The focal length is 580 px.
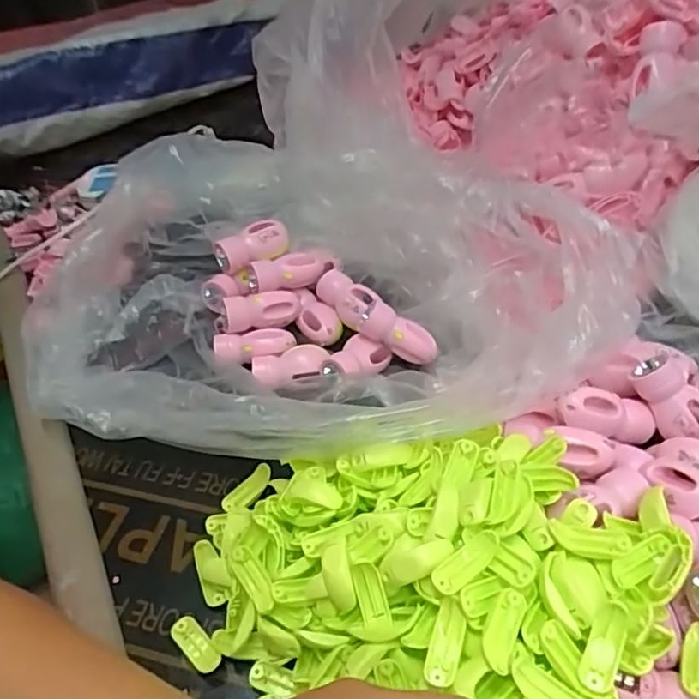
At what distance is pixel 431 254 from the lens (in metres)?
0.473

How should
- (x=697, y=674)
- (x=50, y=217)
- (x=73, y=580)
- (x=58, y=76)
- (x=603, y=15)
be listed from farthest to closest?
(x=58, y=76) → (x=50, y=217) → (x=603, y=15) → (x=73, y=580) → (x=697, y=674)

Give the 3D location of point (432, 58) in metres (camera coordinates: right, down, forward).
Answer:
(0.101, -0.351, 0.722)

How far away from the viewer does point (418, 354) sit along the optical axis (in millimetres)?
468

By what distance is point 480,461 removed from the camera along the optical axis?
345 mm

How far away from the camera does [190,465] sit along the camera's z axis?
0.436 m

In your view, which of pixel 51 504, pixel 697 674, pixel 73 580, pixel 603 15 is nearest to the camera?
pixel 697 674

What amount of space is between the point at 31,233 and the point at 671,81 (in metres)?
0.632

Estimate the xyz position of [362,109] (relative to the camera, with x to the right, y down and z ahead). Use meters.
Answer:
(0.012, -0.214, 0.532)

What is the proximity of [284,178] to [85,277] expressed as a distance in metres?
0.191

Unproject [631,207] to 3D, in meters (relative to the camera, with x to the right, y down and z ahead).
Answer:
(0.233, -0.116, 0.486)

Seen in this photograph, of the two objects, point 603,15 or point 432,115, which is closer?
point 603,15

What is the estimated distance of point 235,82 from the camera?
886mm

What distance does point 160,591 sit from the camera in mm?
371

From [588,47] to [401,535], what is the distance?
17.72 inches

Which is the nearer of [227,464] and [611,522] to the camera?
[611,522]

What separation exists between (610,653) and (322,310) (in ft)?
1.128

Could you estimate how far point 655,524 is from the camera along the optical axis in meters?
0.310

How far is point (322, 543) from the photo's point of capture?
341mm

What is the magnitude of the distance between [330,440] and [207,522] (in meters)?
0.106

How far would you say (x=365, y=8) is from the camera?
0.494m

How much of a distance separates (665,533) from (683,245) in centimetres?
25.7
